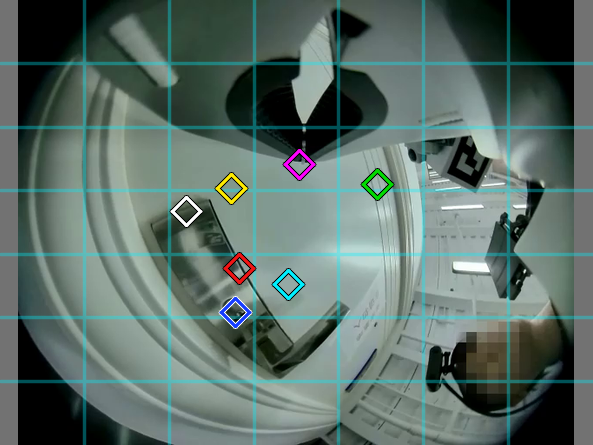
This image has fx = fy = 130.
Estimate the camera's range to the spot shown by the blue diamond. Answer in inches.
5.2 inches.
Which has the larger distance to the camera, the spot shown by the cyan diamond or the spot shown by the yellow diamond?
The spot shown by the cyan diamond.
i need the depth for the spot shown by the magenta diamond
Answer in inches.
8.3 inches.
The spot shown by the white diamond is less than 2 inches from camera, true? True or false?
False.
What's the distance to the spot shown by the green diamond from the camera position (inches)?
16.5 inches.
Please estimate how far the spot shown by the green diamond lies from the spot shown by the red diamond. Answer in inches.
19.4 inches.
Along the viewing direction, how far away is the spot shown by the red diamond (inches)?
5.6 inches.
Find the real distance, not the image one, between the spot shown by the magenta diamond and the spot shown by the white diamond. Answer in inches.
7.0 inches.
